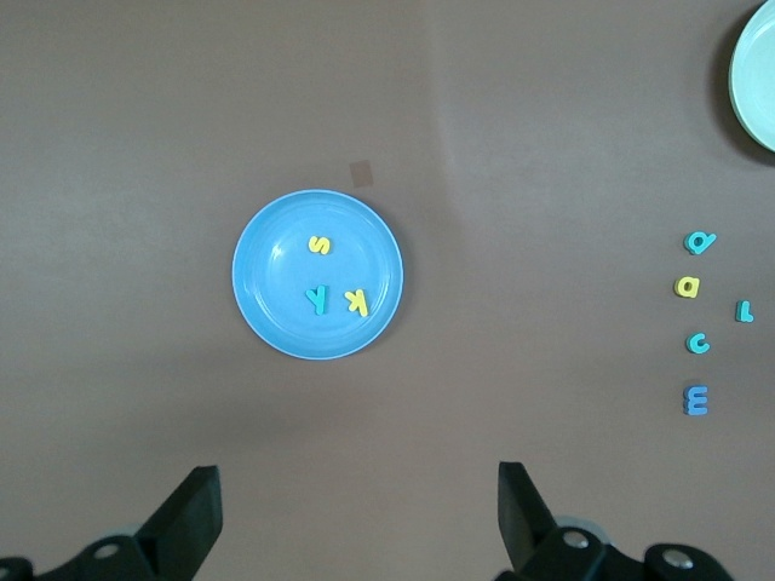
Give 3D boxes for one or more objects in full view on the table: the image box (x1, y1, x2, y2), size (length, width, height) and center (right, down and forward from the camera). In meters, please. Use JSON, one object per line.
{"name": "blue plate", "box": [232, 190, 403, 359], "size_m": [0.194, 0.193, 0.019], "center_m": [-0.081, -0.017, 0.559]}

